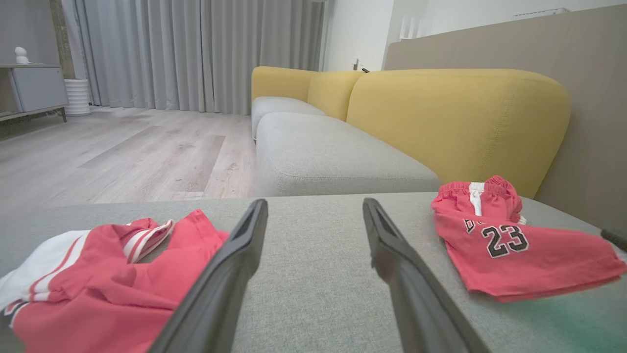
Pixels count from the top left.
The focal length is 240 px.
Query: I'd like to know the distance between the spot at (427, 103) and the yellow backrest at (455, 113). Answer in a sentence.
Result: Measured point to point, the spot at (427, 103) and the yellow backrest at (455, 113) are 0.146 meters apart.
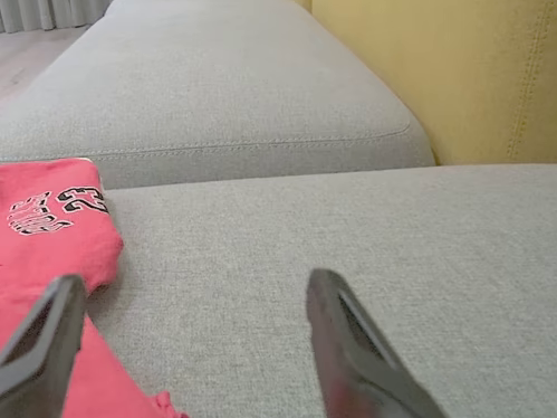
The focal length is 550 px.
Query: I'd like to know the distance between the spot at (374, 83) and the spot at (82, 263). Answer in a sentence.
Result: Measured point to point, the spot at (374, 83) and the spot at (82, 263) are 0.582 meters apart.
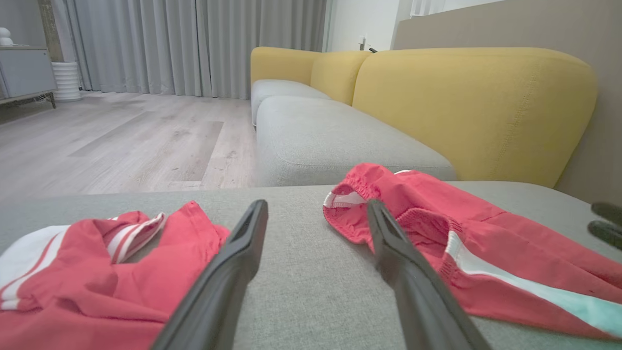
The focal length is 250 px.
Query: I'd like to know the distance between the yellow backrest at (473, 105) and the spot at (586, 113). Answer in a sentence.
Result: Measured point to point, the yellow backrest at (473, 105) and the spot at (586, 113) are 0.285 meters apart.
